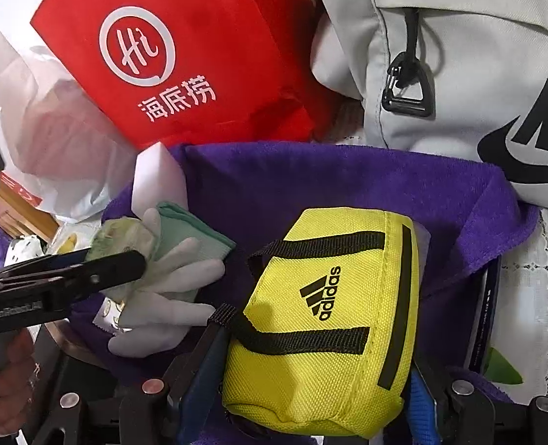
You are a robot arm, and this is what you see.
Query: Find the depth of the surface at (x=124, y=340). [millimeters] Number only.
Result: 187
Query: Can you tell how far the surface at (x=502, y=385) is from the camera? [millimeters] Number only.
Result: 106
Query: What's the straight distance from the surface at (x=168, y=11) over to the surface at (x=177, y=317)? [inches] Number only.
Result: 8.7
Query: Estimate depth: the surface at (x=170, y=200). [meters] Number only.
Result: 0.236
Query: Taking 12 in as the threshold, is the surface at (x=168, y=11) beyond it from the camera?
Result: nope
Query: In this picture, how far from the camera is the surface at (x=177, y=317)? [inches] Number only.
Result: 7.3
